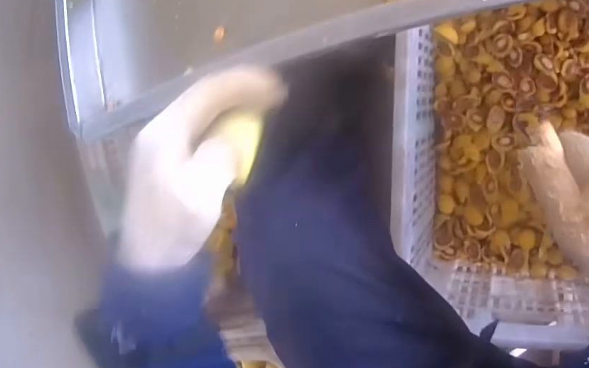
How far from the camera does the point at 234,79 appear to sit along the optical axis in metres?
0.287

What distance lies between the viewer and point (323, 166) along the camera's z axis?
457 mm

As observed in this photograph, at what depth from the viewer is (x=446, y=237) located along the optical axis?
709mm

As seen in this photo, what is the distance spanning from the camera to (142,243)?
27.2cm

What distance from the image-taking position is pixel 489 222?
2.127 feet

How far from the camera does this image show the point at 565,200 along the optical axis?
0.259 metres

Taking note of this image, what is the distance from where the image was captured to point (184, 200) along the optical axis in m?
0.264

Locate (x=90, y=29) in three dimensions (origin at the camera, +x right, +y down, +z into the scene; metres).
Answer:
(-0.277, -0.194, 0.504)

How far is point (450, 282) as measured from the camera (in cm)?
64.4

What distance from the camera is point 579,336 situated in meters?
0.447
